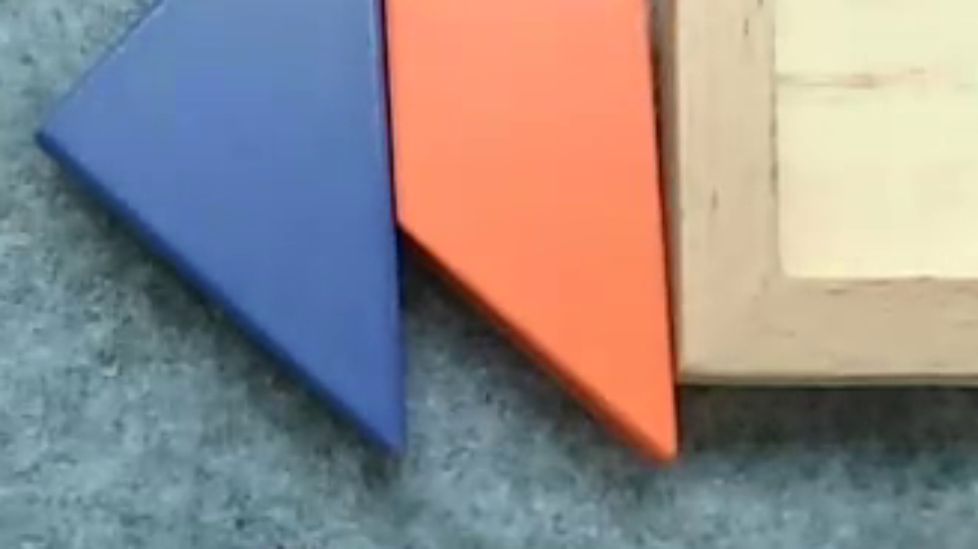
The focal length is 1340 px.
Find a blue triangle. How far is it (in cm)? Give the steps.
Location: (231, 123)
Edge pixels: (40, 139), (385, 120)
Size in the image = √((385 − 40)² + (139 − 120)²) = 346 px
Physical size ≈ 3.3 cm
Distance = focal length × physical size ÷ size in the image = 1340 × 3.3 ÷ 346 = 12.8 cm
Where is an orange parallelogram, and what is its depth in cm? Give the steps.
Location: (529, 192)
Edge pixels: (393, 112), (651, 94)
Size in the image = √((651 − 393)² + (112 − 94)²) = 259 px
Physical size ≈ 2.5 cm
Distance = focal length × physical size ÷ size in the image = 1340 × 2.5 ÷ 259 = 12.9 cm
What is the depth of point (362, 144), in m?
0.127
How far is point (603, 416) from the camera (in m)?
0.128
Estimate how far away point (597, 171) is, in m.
0.127
